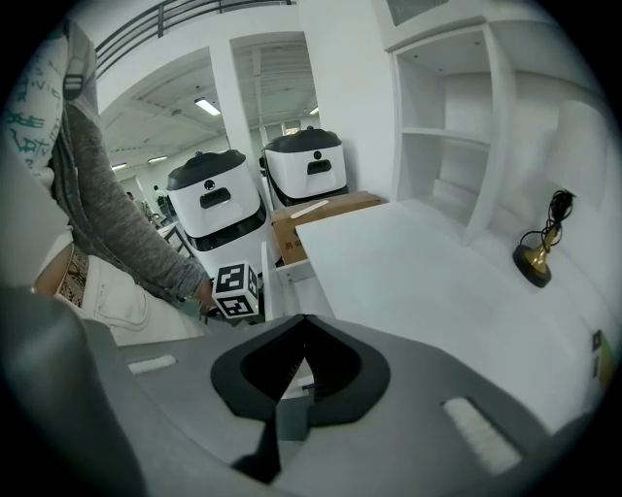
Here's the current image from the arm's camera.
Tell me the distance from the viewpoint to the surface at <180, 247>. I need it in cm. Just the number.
180.7

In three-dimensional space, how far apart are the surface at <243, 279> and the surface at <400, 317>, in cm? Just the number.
25.7

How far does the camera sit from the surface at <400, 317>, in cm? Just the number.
18.6

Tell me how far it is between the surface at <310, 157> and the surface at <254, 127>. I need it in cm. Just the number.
529.1

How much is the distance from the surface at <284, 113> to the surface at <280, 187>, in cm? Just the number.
505.8

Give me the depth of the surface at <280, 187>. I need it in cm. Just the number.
95.2

